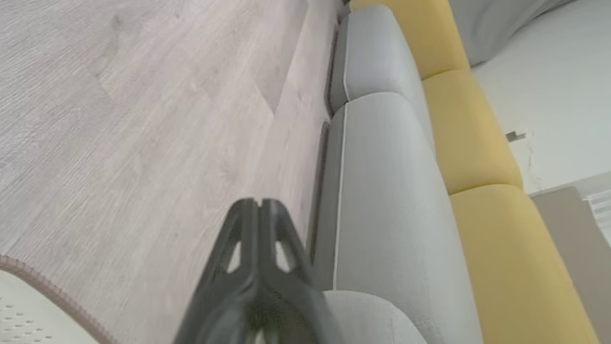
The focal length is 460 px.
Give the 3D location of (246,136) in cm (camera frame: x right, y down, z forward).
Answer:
(-15.8, -9.6, 119.9)

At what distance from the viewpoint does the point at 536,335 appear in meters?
1.443

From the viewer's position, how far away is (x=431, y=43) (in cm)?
295.5

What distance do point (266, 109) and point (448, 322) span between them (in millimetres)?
772

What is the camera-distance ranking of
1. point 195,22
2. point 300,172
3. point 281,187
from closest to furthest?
point 195,22 → point 281,187 → point 300,172

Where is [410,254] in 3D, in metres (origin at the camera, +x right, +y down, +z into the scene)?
(0.248, 0.196, 1.122)

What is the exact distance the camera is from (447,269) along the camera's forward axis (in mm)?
1226

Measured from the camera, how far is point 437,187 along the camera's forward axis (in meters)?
1.625

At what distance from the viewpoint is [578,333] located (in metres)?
1.432

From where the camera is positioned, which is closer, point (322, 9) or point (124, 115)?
point (124, 115)

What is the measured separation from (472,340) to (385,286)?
335mm

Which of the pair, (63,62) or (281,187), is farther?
(281,187)

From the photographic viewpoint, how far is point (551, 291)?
1552 mm

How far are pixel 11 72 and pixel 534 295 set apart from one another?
1.594 metres

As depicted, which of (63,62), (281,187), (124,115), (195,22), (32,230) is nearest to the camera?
(32,230)

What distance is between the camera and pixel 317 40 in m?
2.289

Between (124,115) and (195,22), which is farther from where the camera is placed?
(195,22)

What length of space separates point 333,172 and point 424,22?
178.1cm

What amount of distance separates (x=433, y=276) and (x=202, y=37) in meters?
0.818

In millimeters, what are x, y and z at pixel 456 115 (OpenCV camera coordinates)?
(812, -309, 2535)

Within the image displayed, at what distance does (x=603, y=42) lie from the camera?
122.56 inches

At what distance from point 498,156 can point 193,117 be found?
5.352ft

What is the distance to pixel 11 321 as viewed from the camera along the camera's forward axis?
0.390 m
